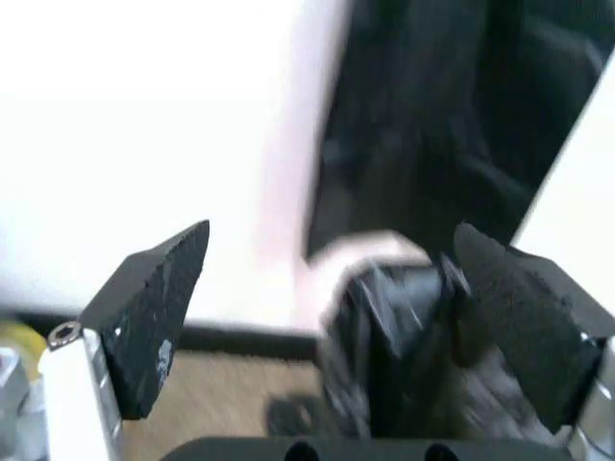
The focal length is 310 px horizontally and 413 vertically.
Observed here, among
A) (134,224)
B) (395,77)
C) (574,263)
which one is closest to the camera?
(395,77)

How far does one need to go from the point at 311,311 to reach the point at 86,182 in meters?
0.336

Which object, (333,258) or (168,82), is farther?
(333,258)

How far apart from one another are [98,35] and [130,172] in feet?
0.377

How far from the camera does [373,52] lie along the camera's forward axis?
0.969 feet

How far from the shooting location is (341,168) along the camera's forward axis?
0.334 metres

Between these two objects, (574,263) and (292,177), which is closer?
(292,177)

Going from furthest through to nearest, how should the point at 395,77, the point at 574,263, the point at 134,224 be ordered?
the point at 574,263, the point at 134,224, the point at 395,77

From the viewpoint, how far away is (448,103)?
0.373 meters

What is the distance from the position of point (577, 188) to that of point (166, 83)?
55.9 cm

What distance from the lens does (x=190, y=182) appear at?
0.393 meters

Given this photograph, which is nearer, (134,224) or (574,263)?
(134,224)

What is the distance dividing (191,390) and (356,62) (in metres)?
0.426

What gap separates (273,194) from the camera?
410 mm

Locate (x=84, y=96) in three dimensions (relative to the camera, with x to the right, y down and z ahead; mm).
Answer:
(-246, -114, 342)

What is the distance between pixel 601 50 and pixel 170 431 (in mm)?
608

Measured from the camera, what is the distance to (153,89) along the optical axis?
346 mm

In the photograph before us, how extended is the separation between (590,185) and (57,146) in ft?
2.313

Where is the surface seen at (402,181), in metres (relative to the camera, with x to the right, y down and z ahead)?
(0.127, -0.051, 0.412)

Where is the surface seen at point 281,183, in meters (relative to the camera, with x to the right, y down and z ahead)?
(-0.032, -0.048, 0.405)

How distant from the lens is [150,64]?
33.6cm

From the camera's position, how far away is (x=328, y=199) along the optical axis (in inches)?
13.78

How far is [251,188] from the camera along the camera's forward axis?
40.4 centimetres
